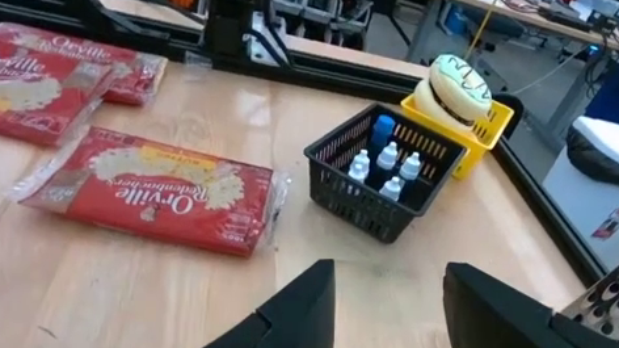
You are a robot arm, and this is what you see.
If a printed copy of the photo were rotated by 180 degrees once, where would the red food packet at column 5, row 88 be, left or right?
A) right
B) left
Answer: A
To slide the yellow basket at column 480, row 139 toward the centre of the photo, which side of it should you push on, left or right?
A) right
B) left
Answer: A
